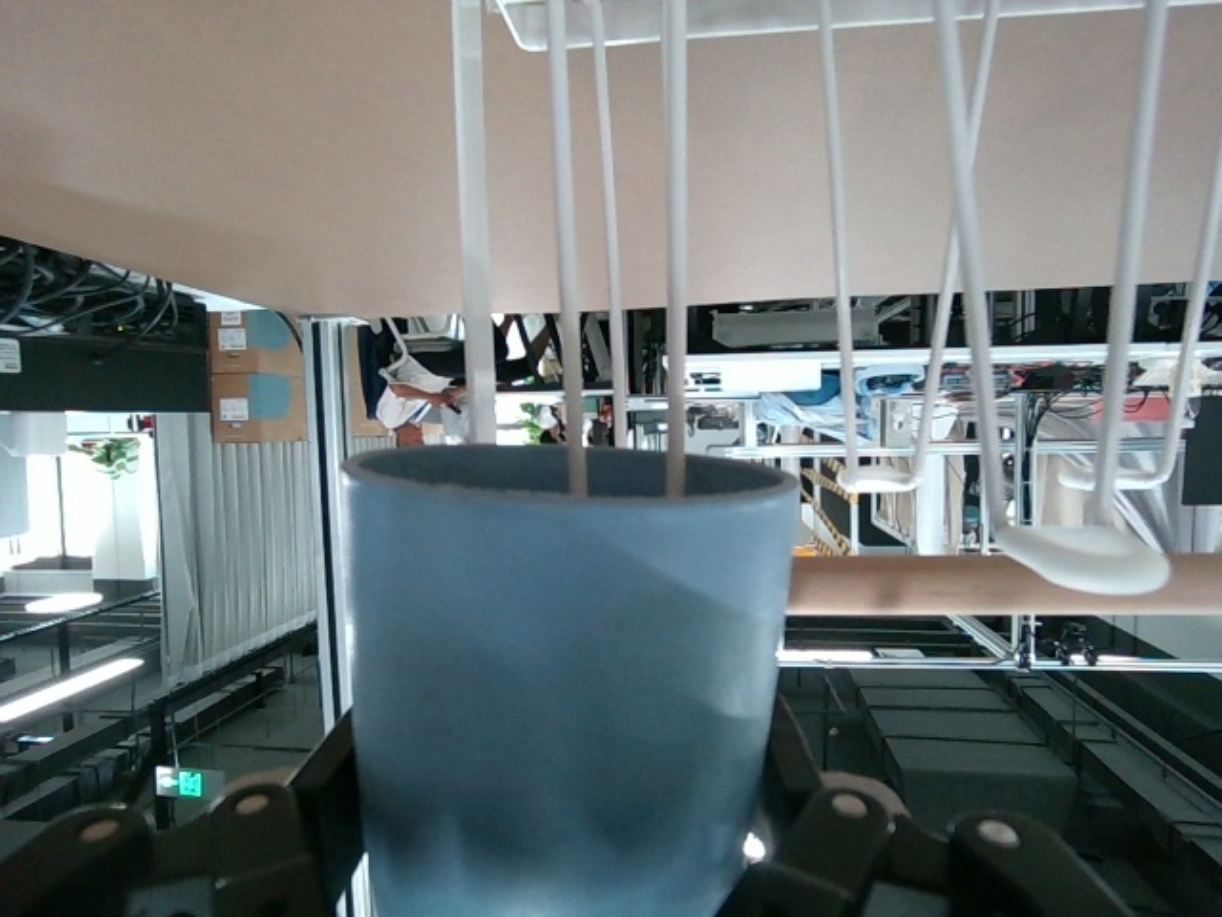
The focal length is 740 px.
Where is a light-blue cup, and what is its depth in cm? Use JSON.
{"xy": [562, 660], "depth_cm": 9.9}
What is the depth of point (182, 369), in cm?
78.7
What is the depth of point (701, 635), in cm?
10.2
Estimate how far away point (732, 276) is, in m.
0.683
